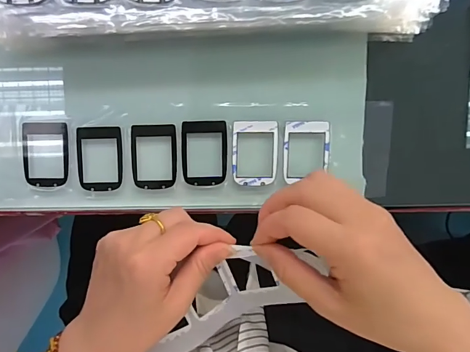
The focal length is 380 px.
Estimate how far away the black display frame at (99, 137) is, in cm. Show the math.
Edge pixels: (99, 126), (99, 192)
Actual size ~ 5.2 cm
Size in the image = 192 - 126 = 66 px
Distance from the camera = focal length * actual size / size in the image = 380 * 5.2 / 66 = 29.9 cm
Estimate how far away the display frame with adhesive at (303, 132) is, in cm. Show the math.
Edge pixels: (293, 121), (293, 183)
Actual size ~ 5.0 cm
Size in the image = 183 - 121 = 62 px
Distance from the camera = focal length * actual size / size in the image = 380 * 5.0 / 62 = 30.6 cm
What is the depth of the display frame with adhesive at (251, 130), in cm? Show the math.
Edge pixels: (254, 121), (254, 186)
Actual size ~ 5.2 cm
Size in the image = 186 - 121 = 65 px
Distance from the camera = focal length * actual size / size in the image = 380 * 5.2 / 65 = 30.4 cm
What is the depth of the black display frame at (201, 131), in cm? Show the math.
Edge pixels: (204, 121), (204, 186)
Actual size ~ 5.3 cm
Size in the image = 186 - 121 = 65 px
Distance from the camera = focal length * actual size / size in the image = 380 * 5.3 / 65 = 31.0 cm
